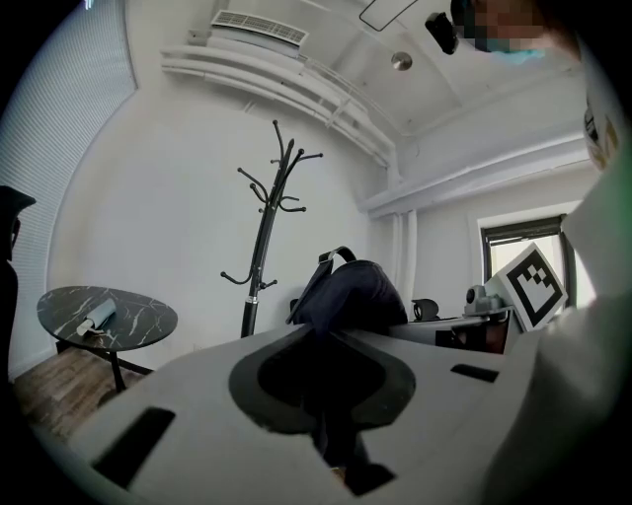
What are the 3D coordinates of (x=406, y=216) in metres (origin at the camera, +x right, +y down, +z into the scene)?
(1.033, -0.396, 1.532)

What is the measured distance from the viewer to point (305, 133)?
147.6cm

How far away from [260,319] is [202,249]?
69.1cm

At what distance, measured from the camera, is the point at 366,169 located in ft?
6.274

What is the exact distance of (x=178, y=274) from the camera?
0.828 meters

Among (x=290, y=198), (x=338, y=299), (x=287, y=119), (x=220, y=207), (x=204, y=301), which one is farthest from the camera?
(x=287, y=119)

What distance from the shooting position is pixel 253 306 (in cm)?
51.6

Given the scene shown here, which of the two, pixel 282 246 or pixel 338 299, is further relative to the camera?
pixel 282 246

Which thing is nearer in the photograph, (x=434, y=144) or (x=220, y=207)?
(x=220, y=207)

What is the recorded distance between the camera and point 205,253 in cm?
94.3

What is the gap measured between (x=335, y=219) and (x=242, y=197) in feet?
3.004

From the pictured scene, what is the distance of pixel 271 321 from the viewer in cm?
112.6

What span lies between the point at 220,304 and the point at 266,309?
0.351 m

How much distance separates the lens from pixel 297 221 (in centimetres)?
132.6

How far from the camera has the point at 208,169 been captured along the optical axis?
3.216 ft

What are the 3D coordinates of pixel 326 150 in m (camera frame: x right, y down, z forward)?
(0.124, -1.212, 1.590)

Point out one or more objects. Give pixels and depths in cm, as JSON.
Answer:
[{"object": "bag", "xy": [351, 292], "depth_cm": 10.5}]

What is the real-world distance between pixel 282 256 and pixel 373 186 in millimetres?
1625
